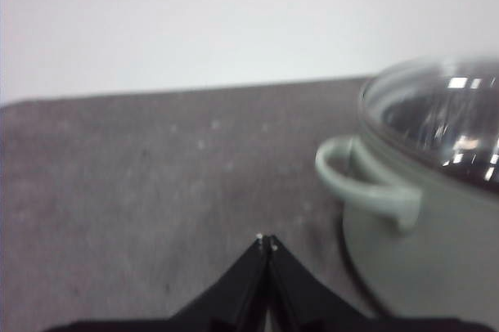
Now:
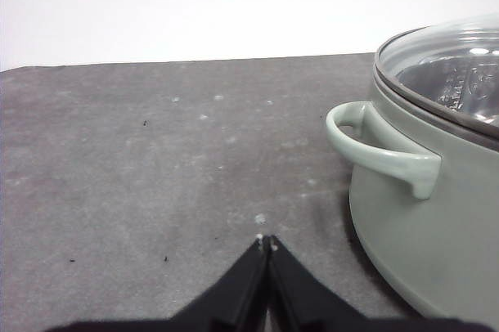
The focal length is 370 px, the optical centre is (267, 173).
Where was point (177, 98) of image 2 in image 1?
[175, 127]
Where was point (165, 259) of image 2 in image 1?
[166, 286]
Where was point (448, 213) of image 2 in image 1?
[430, 242]
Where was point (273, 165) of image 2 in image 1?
[269, 192]
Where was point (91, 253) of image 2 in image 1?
[95, 284]
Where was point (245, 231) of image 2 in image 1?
hidden
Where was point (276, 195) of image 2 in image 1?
[273, 221]
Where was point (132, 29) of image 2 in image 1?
[131, 60]
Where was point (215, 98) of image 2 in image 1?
[212, 126]
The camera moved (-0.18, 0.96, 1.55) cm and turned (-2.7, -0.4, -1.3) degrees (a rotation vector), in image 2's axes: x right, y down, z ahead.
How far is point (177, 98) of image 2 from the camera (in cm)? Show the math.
Match in image 1: (175, 127)
Lens distortion: small
With the camera's turn undone = (175, 127) rotated by (2.7, 0.4, 1.3) degrees = (178, 107)
Shift in y = 107 - 98 = 9 px, too small to triangulate
Depth ≈ 56.8 cm
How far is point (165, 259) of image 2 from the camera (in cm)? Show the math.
Match in image 1: (166, 286)
Lens distortion: small
With the camera's turn undone = (166, 286) rotated by (2.7, 0.4, 1.3) degrees = (168, 265)
Shift in y = 265 - 259 = 6 px, too small to triangulate
Depth ≈ 28.9 cm
